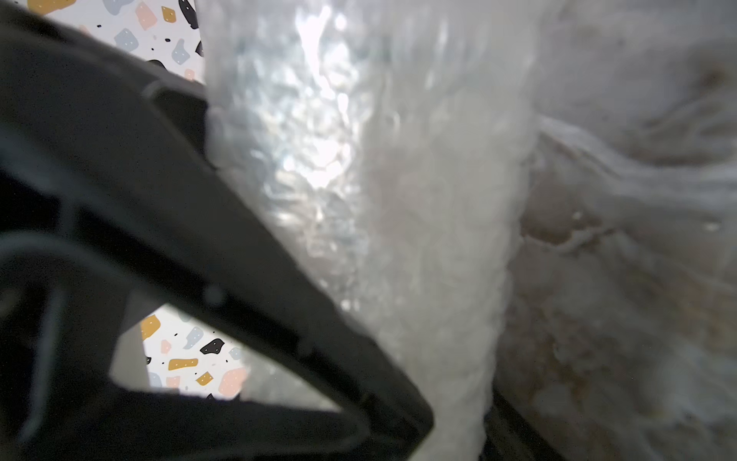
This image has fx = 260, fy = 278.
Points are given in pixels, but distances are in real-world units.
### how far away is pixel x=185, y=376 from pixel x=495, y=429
63.7cm

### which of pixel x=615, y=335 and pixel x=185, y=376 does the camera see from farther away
Pixel x=185, y=376

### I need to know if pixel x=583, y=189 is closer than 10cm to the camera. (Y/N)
Y

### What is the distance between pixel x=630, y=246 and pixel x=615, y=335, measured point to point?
2.0cm

